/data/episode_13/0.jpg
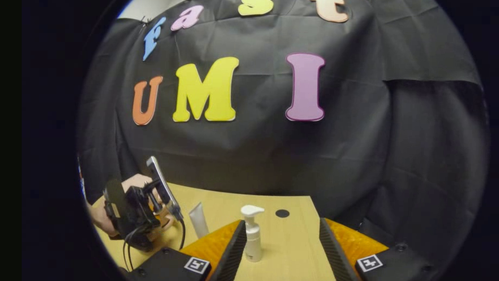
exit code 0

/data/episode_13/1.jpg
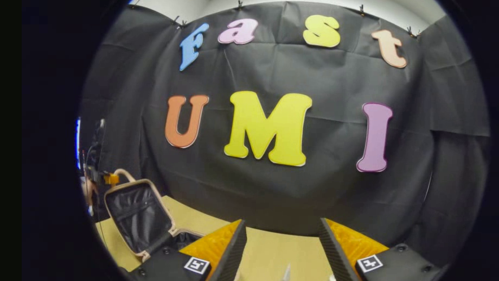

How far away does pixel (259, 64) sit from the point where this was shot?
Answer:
75.0 cm
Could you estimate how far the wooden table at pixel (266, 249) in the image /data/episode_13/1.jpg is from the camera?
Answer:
57.7 cm
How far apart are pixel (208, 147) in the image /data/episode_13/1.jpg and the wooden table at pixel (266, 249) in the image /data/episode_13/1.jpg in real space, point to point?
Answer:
57.8 cm
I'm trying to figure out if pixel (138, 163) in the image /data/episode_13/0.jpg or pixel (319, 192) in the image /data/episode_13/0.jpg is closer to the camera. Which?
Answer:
pixel (319, 192) in the image /data/episode_13/0.jpg
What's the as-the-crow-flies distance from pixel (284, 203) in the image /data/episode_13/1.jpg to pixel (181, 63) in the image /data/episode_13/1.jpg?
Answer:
104.2 cm
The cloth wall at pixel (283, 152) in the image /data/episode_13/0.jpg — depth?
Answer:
74.5 cm
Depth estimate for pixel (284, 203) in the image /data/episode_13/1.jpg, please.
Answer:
69.6 cm
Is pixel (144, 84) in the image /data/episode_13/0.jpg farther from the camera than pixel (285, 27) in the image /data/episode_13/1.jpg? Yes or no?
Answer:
yes
